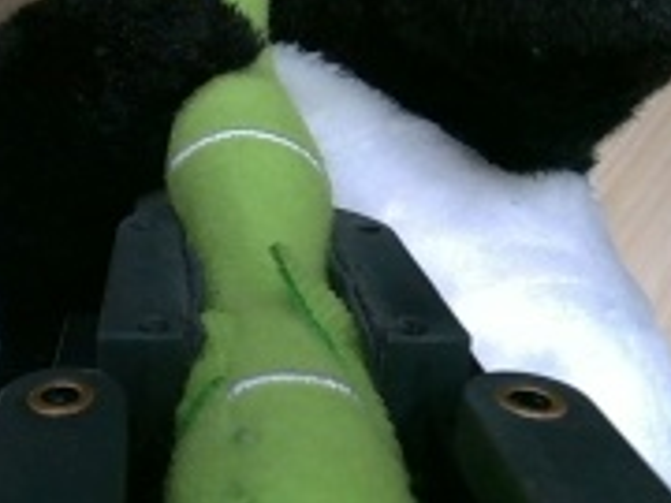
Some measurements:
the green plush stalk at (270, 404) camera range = 7.4 cm
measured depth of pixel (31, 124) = 12.4 cm
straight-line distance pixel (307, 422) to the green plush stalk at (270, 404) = 0.4 cm
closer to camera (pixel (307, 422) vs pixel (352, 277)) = pixel (307, 422)
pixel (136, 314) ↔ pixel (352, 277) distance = 2.6 cm
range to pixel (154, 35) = 12.8 cm
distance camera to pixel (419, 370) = 8.4 cm
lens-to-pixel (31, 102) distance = 12.3 cm
